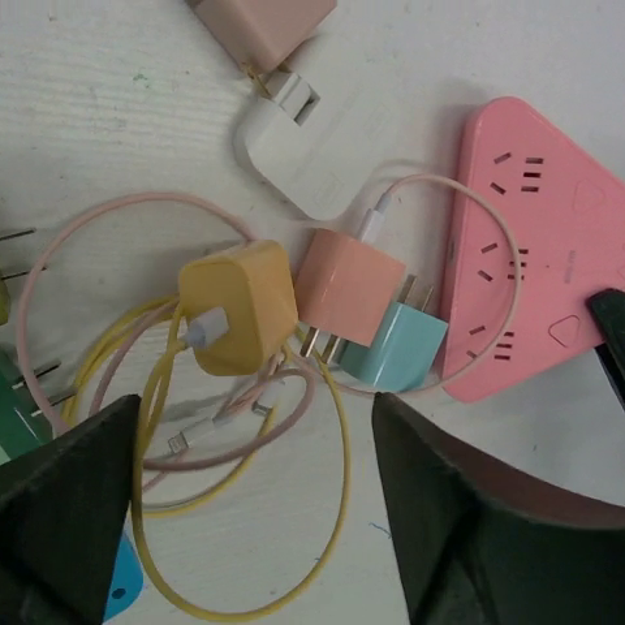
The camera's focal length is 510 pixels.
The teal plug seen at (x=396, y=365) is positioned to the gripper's right.
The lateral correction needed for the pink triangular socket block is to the right.
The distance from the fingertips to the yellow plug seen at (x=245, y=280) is 0.04 meters.
